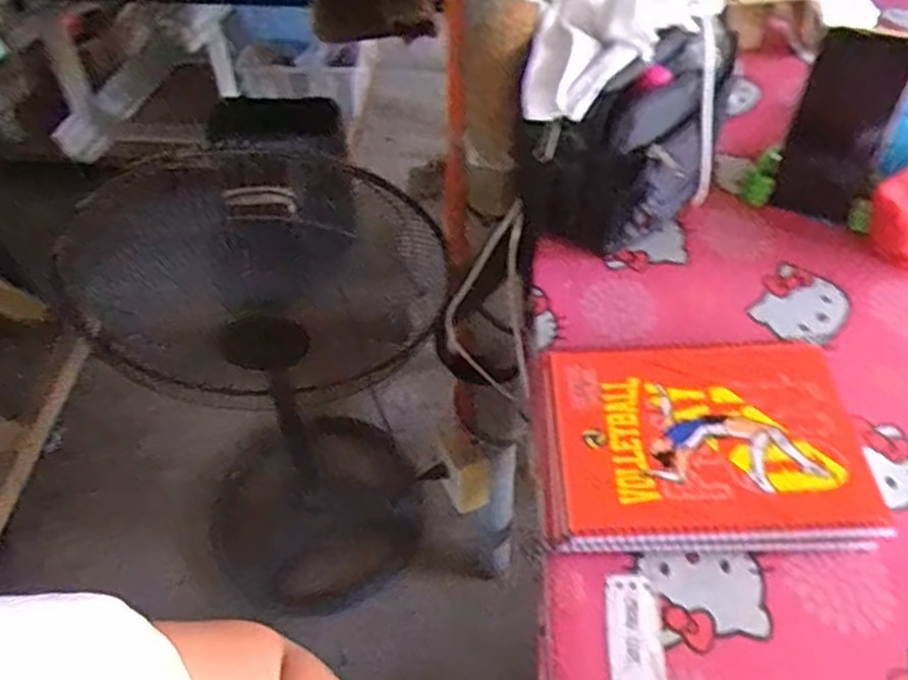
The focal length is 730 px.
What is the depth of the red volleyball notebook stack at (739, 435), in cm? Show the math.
Edges: (543, 454), (860, 444)
True span ≈ 22.1 cm
Apparent span = sqrt((860 - 543)^2 + (454 - 444)^2) = 317 px
Depth = focal length * true span / apparent span = 730 * 22.1 / 317 = 50.9 cm
